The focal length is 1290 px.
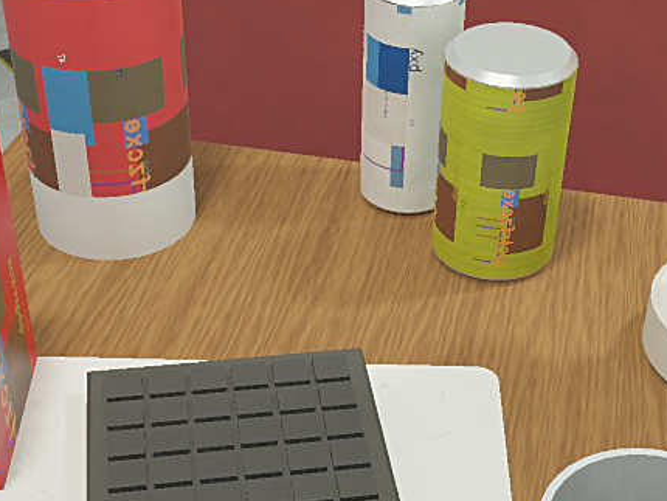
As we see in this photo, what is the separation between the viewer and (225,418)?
573 mm

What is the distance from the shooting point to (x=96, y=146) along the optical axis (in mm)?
660

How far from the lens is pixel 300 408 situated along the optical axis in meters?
0.576

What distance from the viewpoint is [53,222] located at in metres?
0.699

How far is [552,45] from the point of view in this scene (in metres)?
0.644

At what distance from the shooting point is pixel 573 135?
2.987ft

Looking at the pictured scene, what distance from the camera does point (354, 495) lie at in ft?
1.747

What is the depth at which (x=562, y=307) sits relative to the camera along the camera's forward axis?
66.9cm
